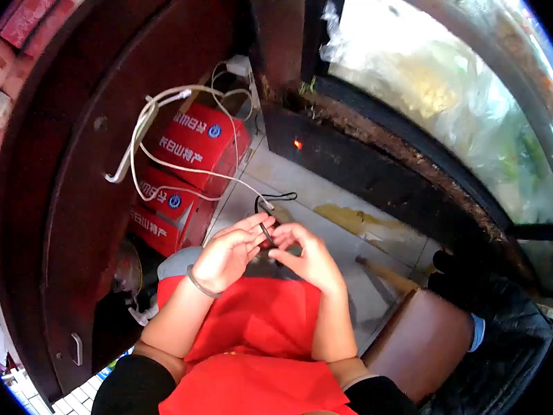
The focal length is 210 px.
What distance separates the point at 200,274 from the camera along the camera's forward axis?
0.253 meters

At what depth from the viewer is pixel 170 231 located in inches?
22.21

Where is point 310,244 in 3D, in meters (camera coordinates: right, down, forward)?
(0.052, 0.056, 0.320)

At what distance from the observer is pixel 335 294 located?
30.7 centimetres

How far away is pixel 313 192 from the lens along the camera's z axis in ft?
2.394

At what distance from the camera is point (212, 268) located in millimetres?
258

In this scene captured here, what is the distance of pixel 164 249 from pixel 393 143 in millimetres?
652

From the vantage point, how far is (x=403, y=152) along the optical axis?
1.140 ft

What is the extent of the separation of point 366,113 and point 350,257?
1.936 feet

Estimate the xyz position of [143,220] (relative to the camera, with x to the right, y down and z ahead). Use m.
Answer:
(-0.411, 0.046, 0.562)

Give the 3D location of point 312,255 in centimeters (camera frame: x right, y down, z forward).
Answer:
(5.4, 7.3, 31.3)

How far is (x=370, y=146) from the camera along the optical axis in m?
0.401

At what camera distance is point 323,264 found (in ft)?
1.017

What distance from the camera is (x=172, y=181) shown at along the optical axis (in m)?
0.574

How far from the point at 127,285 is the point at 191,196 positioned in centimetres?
34.5
